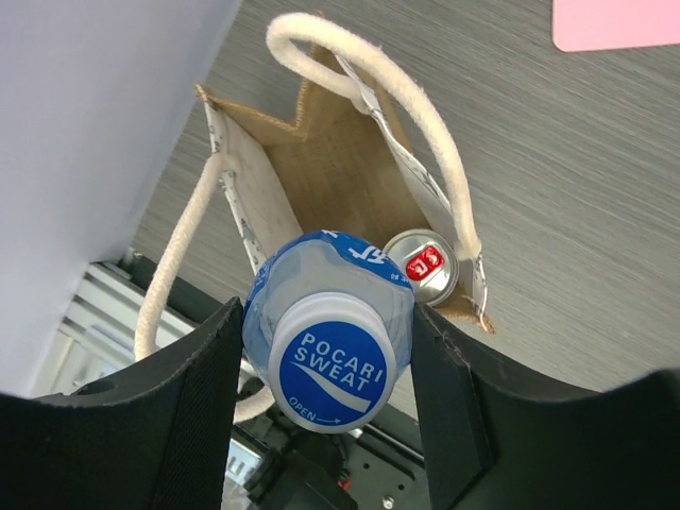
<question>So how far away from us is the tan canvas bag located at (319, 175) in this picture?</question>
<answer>Roughly 40.2 cm.</answer>
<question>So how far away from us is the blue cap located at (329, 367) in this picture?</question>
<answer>Roughly 11.2 cm.</answer>
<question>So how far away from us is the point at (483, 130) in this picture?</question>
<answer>Roughly 38.0 cm.</answer>
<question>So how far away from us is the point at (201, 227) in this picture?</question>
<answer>Roughly 43.5 cm.</answer>
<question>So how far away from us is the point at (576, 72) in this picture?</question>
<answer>Roughly 36.3 cm.</answer>
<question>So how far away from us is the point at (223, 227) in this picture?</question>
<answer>Roughly 43.1 cm.</answer>
